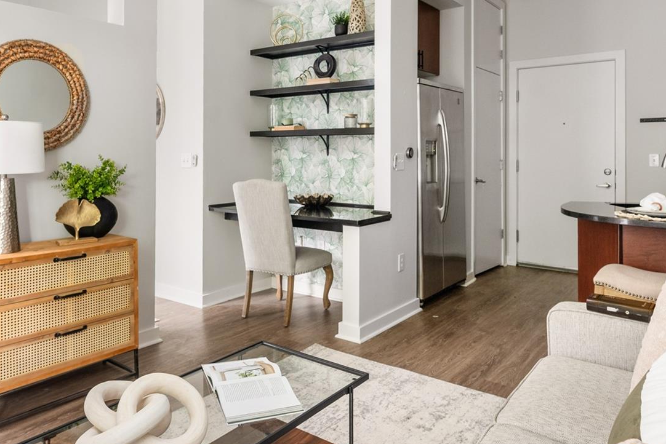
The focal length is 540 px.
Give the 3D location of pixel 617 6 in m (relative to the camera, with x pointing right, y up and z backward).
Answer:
(2.54, 1.96, -4.85)

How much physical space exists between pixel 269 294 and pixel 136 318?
5.90 feet

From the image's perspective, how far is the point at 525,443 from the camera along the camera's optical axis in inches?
56.8

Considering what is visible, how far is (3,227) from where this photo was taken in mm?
2318

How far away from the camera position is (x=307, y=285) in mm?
4573

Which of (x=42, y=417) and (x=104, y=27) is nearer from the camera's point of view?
(x=42, y=417)

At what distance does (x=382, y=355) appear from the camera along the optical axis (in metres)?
3.18

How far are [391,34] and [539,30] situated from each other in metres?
2.45

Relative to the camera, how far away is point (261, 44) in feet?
14.7

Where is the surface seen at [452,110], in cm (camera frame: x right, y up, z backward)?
(97, 94, -444)

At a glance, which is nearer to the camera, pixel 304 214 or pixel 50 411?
pixel 50 411

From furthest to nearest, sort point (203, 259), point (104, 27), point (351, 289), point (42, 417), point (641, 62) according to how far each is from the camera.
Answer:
point (641, 62), point (203, 259), point (351, 289), point (104, 27), point (42, 417)

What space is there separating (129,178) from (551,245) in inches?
159

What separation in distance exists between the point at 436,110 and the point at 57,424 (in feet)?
10.5

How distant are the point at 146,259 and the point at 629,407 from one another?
2.68m

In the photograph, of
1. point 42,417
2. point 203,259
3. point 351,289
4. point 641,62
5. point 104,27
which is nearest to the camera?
point 42,417

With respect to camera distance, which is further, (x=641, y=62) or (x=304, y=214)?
(x=641, y=62)

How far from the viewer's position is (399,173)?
12.2 ft

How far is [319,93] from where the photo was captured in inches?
169

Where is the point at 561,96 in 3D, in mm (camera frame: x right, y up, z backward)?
(2149, 1218, -5198)

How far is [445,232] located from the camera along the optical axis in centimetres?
444

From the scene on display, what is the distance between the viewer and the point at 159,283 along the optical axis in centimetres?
439

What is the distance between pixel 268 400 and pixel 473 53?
12.9 feet
